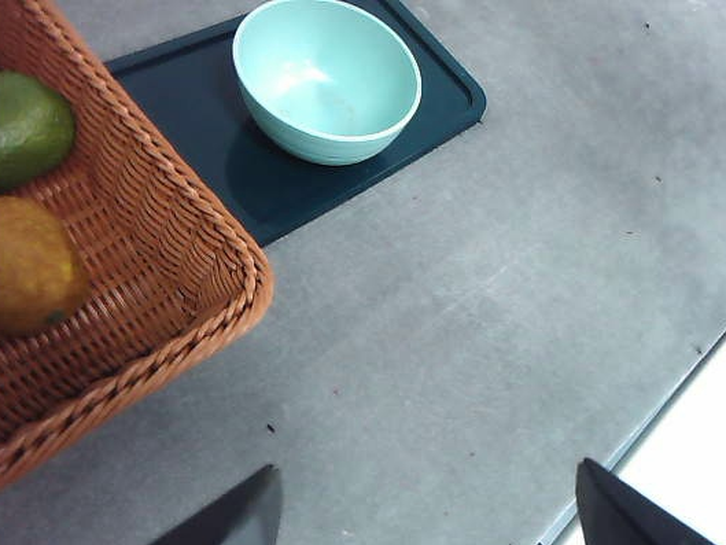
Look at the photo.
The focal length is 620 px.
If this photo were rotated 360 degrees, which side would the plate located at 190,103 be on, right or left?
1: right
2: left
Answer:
2
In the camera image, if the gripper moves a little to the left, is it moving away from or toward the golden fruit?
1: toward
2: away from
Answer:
1
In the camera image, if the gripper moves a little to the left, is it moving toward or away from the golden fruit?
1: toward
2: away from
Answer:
1
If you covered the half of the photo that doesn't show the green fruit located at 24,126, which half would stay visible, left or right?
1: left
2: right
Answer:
1
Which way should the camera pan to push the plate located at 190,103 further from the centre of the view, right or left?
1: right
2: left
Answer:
1
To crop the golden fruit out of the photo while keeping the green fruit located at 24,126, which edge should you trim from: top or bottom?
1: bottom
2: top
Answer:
1
